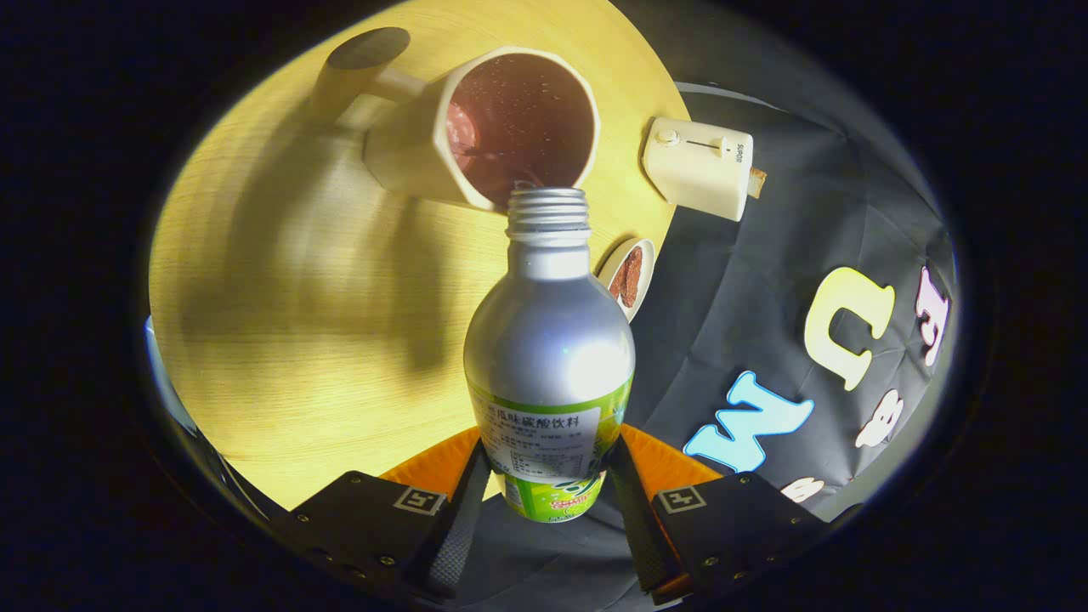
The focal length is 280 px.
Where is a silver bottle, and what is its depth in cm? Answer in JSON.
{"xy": [549, 342], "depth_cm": 7.9}
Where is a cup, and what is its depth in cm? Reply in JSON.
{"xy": [489, 128], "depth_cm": 14.0}
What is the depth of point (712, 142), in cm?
27.9
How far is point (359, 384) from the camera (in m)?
0.18
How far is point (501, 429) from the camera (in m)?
0.09
